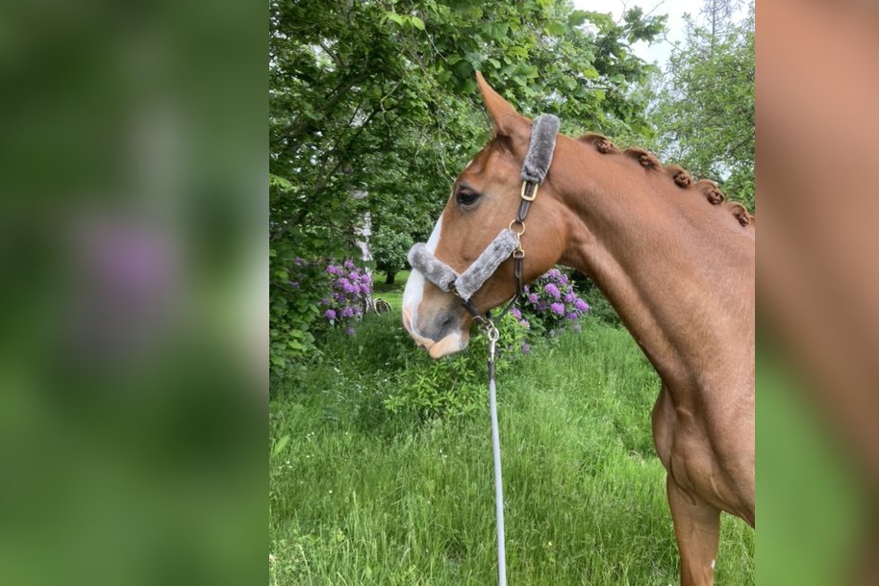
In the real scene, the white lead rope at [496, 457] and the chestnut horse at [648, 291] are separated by 0.55 m, point to point.
